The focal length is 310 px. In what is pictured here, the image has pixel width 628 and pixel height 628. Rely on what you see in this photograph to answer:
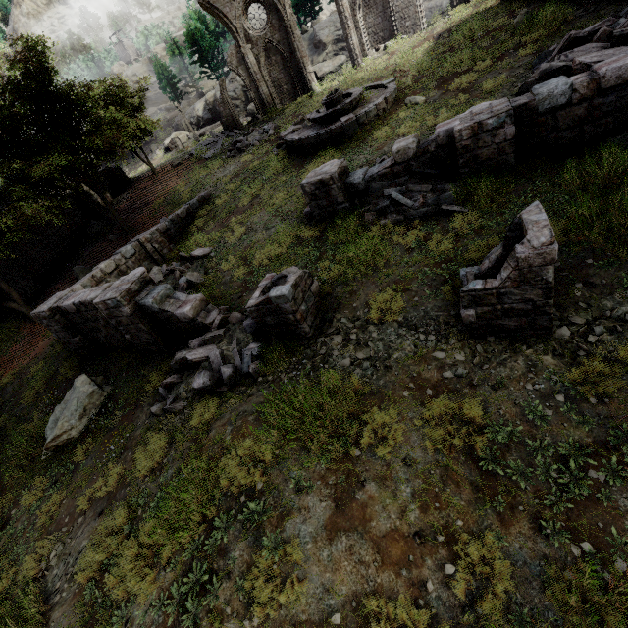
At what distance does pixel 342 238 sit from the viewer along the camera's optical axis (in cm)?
955

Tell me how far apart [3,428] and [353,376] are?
14.2 metres

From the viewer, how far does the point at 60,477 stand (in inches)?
346

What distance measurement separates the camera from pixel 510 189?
772cm

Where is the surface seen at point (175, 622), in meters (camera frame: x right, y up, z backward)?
(-1.88, -4.18, -4.25)

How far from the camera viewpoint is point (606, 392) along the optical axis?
4.52 m

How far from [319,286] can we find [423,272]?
8.35 feet

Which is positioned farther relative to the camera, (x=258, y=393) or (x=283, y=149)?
(x=283, y=149)

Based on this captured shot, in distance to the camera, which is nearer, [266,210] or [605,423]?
[605,423]

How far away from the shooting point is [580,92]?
707cm

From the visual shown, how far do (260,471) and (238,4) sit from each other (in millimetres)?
31500

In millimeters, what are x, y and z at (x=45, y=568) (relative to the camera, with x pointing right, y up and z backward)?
(-5722, -5429, -6695)

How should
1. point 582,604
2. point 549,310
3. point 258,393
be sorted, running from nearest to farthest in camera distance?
point 582,604
point 549,310
point 258,393

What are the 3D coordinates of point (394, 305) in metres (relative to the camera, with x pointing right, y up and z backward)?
(1.77, 0.18, -6.87)

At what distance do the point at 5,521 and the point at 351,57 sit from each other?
3140cm

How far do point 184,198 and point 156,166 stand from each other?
19.7 meters

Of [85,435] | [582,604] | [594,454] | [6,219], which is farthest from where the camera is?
[6,219]

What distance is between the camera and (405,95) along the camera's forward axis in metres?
15.1

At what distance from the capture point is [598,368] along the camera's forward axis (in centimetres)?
475

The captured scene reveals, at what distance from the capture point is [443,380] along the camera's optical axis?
18.4 feet

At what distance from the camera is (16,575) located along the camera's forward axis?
22.8 feet

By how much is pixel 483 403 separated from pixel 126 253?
15060mm

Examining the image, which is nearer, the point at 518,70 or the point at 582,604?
the point at 582,604
